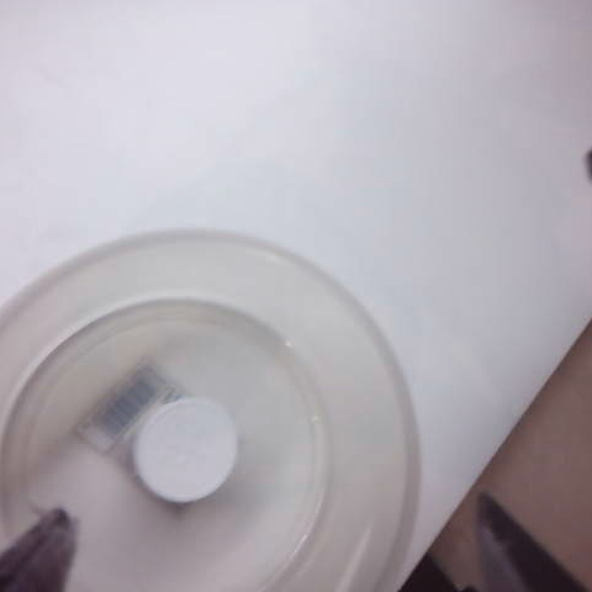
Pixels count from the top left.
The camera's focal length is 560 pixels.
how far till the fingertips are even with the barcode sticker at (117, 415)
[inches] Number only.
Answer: 4.7
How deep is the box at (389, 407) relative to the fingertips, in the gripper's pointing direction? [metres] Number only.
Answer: 0.159
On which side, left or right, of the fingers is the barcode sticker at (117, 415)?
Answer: left
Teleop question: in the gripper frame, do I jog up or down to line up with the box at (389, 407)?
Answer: down
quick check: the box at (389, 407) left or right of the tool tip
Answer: right
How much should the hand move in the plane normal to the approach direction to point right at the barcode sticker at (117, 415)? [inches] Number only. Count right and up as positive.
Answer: (-3.1, -3.1)
